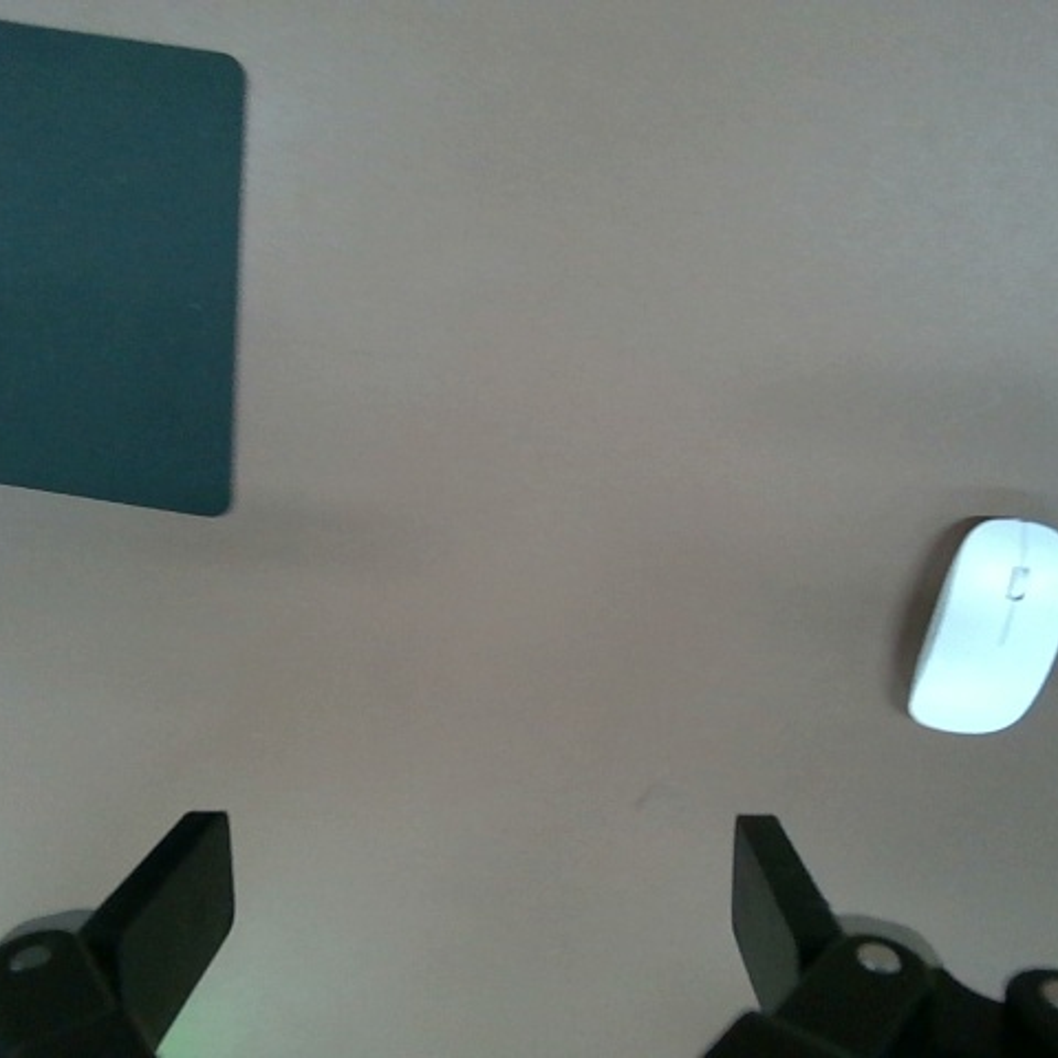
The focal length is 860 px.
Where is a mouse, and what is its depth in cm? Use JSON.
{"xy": [997, 629], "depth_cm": 39.6}
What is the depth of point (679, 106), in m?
0.357
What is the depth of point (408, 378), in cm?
39.9
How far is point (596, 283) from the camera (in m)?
0.381
